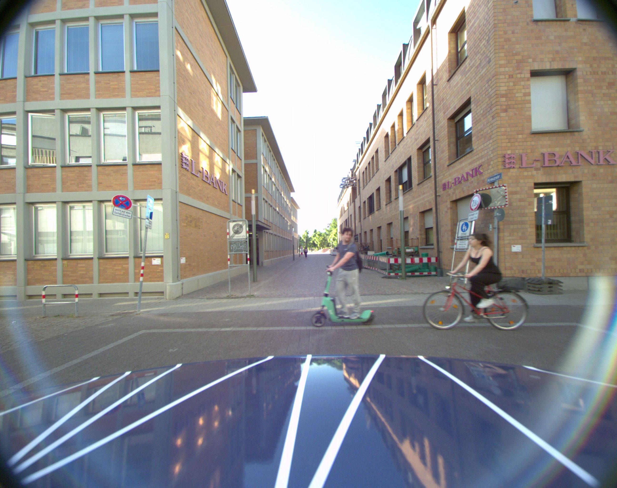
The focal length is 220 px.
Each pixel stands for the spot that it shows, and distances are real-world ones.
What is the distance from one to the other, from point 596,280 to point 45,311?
17.5 meters

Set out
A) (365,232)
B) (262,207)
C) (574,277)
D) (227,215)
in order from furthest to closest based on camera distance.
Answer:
(365,232) → (262,207) → (227,215) → (574,277)

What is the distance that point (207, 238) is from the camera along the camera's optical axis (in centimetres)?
1006

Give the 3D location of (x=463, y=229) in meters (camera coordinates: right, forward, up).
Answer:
(5.66, 7.99, 0.61)

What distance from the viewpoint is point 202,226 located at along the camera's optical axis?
9.71 meters

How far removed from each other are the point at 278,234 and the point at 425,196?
1954cm

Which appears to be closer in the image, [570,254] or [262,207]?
[570,254]

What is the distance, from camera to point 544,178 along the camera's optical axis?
7094 millimetres

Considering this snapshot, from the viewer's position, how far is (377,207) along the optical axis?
71.4 feet

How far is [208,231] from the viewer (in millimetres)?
10238

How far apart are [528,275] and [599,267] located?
7.53 feet

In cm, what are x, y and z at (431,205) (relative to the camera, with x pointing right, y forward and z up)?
(640, 1140, 214)

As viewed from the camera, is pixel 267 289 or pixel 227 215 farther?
pixel 227 215

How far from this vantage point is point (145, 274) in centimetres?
744

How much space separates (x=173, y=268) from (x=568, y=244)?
1356 cm

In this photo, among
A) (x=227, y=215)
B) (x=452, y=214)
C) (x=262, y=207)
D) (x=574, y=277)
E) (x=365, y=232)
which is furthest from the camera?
(x=365, y=232)

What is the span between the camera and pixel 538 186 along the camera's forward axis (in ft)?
23.3

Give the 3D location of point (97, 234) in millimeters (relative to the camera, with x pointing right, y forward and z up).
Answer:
(-7366, 7511, 429)

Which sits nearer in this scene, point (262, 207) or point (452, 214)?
point (452, 214)

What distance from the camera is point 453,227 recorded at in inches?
384

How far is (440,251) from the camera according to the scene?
10.6 m

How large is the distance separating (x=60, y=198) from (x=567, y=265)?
17.1 m

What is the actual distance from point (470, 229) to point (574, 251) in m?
3.08
